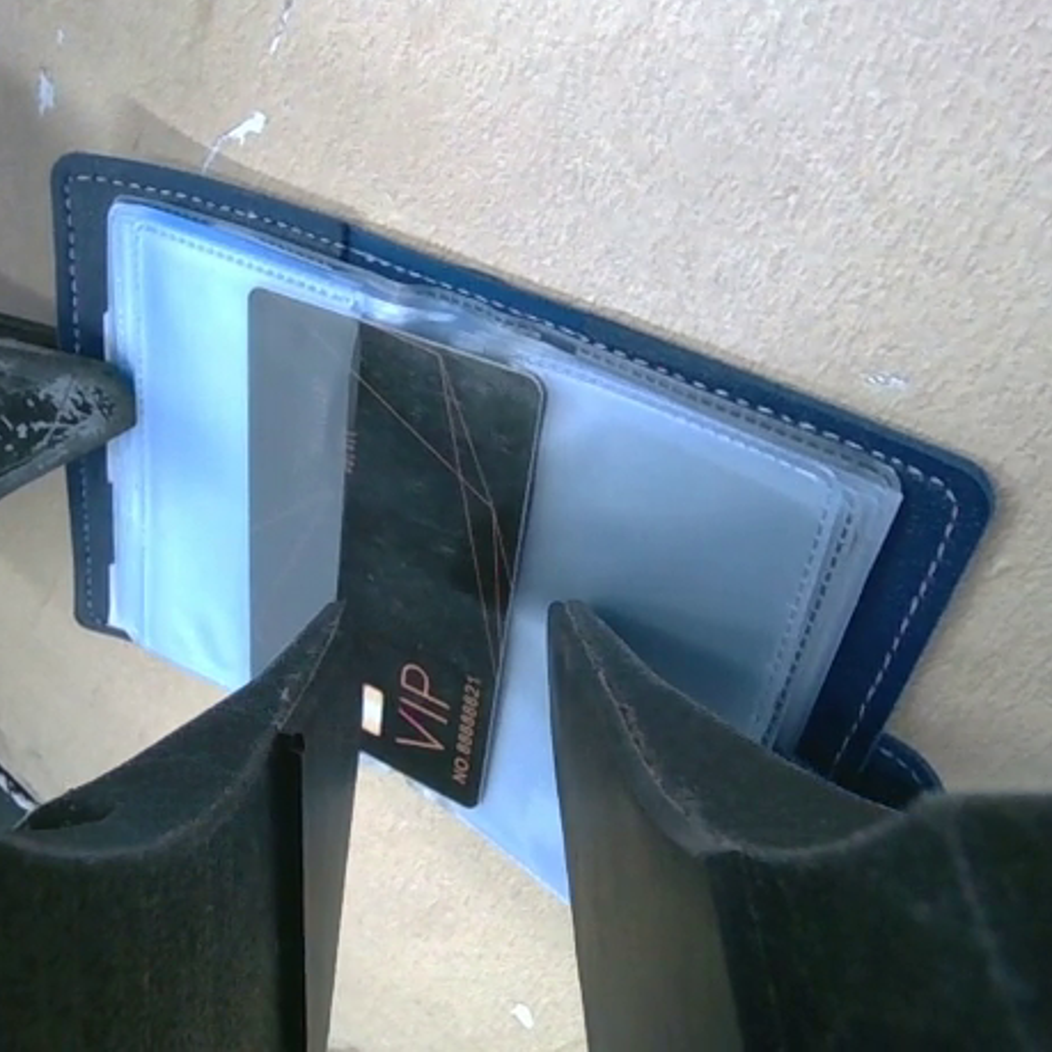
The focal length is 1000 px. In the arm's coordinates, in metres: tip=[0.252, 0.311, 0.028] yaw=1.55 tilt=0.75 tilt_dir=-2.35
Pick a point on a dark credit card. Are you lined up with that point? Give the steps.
Dark credit card: pixel (443, 438)
Spot straight below the gripper: (496, 590)
Gap right in the image ≈ -0.009 m
Gap up in the image ≈ 0.024 m
Image right, in the arm's axes = (cos(yaw), sin(yaw)) = (cos(1.55), sin(1.55)) = (0.021, 1.000)
Image up, in the arm's axes = (-sin(yaw), cos(yaw)) = (-1.000, 0.021)
Move = gap right × image right + gap up × image up = -0.009 × (0.021, 1.000) + 0.024 × (-1.000, 0.021) = (-0.024, -0.008) m
New position = tip + move = (0.252, 0.311) + (-0.024, -0.008) = (0.228, 0.303) m
Length of the move = √((-0.024)² + (-0.008)²) = 0.025 m
Lined up (within 0.02 m)? 0.025 ≥ 0.02, so no
